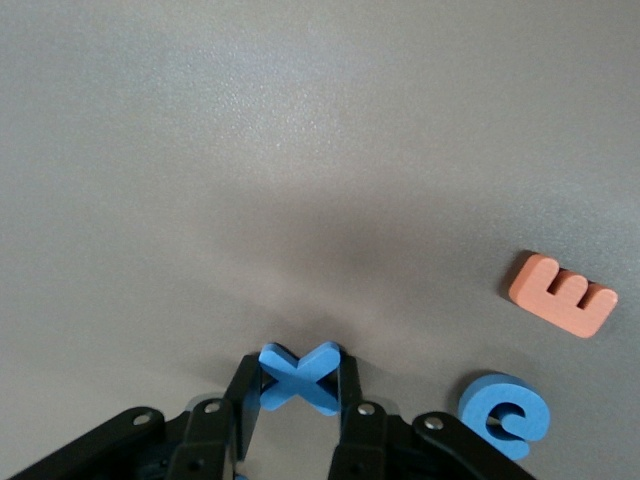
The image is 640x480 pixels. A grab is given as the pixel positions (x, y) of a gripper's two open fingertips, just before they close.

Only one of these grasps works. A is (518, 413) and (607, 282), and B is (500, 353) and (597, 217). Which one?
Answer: B

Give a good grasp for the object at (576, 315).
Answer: [[526, 341], [591, 243]]

